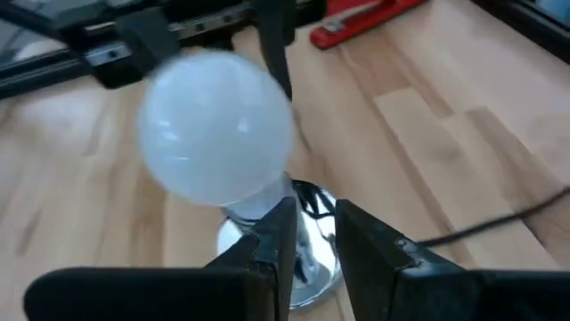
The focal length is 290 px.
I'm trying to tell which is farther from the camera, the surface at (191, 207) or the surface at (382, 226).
the surface at (191, 207)
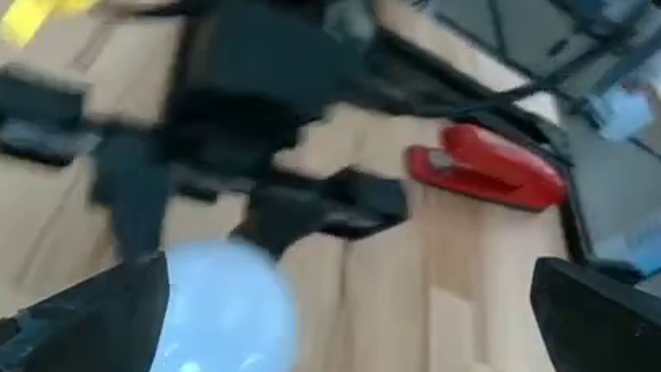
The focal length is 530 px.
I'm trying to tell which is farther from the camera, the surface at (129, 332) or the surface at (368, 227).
the surface at (368, 227)
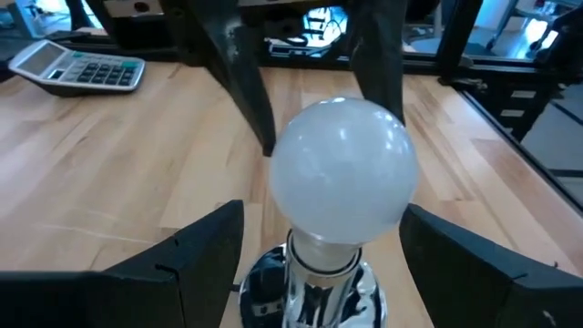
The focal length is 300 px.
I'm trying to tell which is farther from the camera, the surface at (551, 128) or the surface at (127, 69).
the surface at (551, 128)
